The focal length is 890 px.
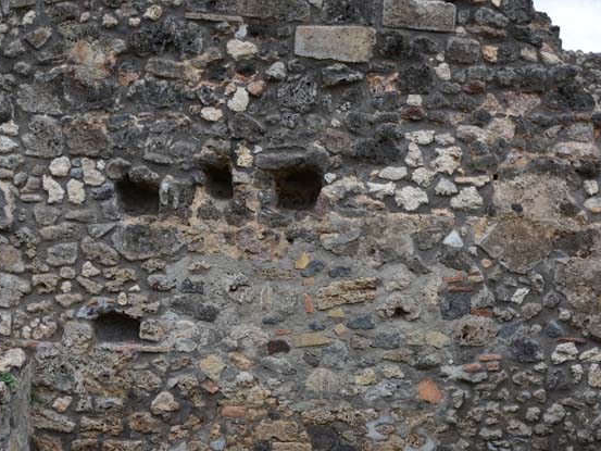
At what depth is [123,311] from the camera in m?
5.03

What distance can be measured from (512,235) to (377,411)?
1.26 meters

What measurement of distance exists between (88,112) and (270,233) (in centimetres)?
126

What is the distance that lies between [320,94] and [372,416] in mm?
1866

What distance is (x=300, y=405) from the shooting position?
16.1ft

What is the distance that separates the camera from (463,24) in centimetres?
523

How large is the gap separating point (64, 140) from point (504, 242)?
259 centimetres

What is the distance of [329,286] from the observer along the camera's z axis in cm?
502

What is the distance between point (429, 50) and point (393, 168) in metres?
0.72

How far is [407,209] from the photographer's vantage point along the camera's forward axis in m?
5.07

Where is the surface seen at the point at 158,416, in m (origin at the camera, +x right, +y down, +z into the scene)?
(-0.79, 1.07, 4.94)

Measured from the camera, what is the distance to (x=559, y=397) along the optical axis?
4908 millimetres

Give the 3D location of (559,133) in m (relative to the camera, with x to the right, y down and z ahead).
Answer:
(1.50, -0.54, 5.17)

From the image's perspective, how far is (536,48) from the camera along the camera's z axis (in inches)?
207

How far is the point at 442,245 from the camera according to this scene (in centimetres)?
504

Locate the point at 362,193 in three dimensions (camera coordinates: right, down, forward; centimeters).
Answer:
(35, -18, 510)

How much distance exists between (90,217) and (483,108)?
92.0 inches

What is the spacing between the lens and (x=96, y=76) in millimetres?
5255
